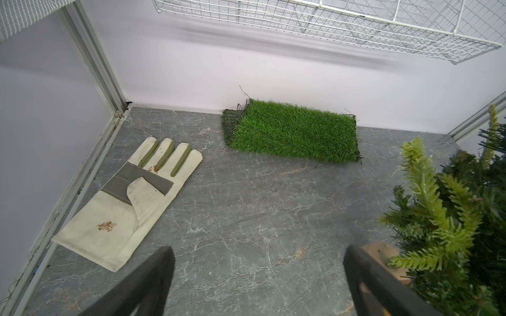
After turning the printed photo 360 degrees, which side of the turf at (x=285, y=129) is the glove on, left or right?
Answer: left
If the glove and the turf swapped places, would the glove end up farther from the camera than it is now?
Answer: yes
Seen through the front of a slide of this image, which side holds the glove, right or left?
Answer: left
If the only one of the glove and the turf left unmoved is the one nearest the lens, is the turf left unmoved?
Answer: no
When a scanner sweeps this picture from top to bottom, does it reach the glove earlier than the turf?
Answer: no
